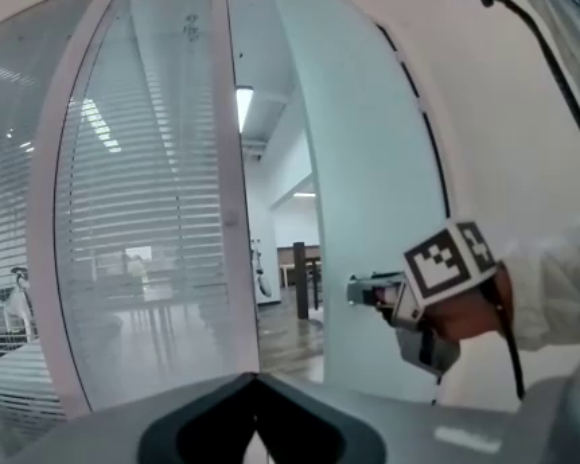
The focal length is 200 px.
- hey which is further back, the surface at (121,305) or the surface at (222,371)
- The surface at (222,371).
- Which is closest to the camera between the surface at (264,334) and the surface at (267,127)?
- The surface at (264,334).
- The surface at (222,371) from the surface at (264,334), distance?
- 225.0 centimeters.
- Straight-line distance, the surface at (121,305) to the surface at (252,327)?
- 27.7 centimeters.
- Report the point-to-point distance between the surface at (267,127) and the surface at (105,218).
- 364.2 centimeters.
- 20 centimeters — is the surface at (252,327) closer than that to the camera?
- No.
